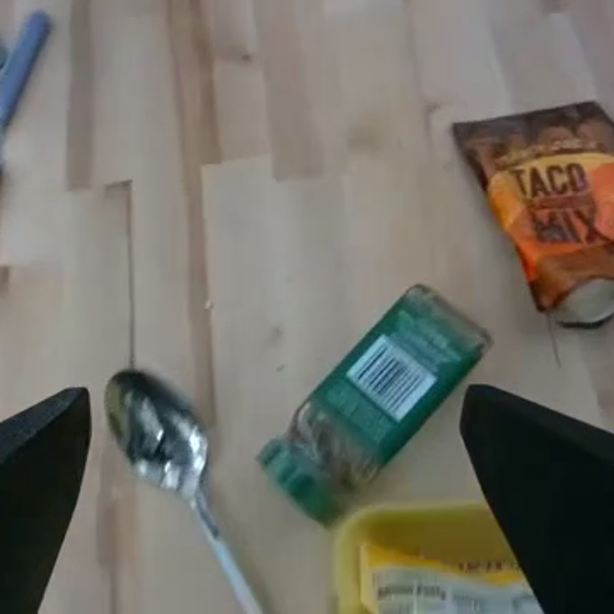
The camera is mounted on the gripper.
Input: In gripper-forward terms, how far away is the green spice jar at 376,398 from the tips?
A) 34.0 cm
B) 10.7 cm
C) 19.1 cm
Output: B) 10.7 cm
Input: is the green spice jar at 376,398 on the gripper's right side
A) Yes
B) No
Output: A) Yes
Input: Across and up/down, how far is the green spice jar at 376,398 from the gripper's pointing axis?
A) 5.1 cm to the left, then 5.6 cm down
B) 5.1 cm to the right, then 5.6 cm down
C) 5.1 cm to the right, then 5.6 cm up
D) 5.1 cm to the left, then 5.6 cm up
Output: B) 5.1 cm to the right, then 5.6 cm down
